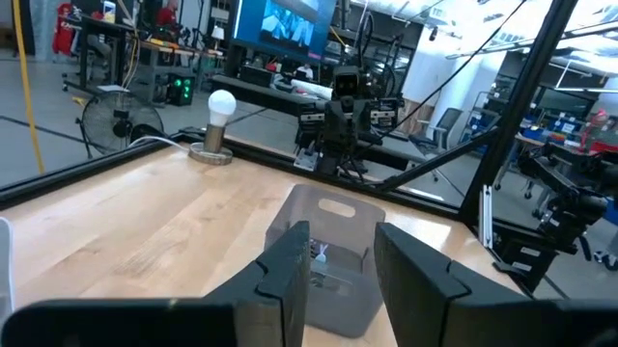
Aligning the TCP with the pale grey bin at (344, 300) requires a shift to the right.
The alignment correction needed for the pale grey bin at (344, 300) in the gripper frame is 2.1 centimetres right and 16.1 centimetres down.
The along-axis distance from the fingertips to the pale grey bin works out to 14.7 centimetres.
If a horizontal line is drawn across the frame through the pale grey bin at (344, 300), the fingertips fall above it.
